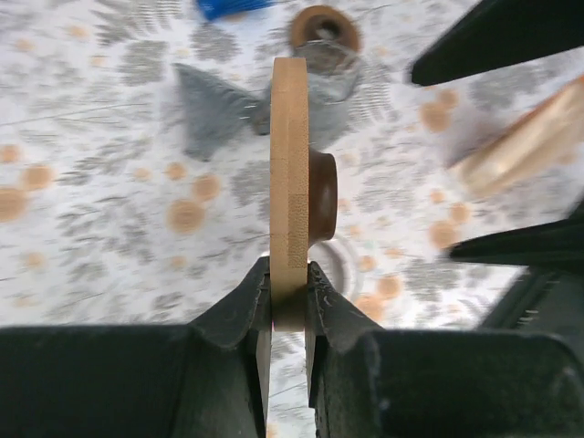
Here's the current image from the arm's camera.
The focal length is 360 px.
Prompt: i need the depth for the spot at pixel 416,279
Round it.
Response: 44 centimeters

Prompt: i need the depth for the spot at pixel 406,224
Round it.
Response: 46 centimeters

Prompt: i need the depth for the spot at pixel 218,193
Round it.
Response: 41 centimeters

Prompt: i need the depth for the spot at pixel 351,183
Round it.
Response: 45 centimeters

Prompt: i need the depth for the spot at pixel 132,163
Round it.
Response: 40 centimeters

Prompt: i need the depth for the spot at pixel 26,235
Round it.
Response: 36 centimeters

